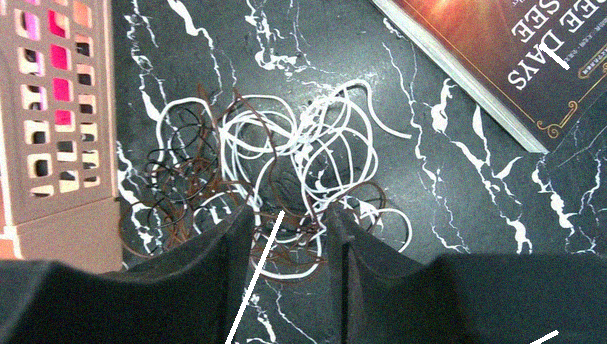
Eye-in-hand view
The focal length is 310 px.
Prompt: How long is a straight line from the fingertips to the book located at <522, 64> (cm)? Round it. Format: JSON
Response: {"answer_cm": 19}

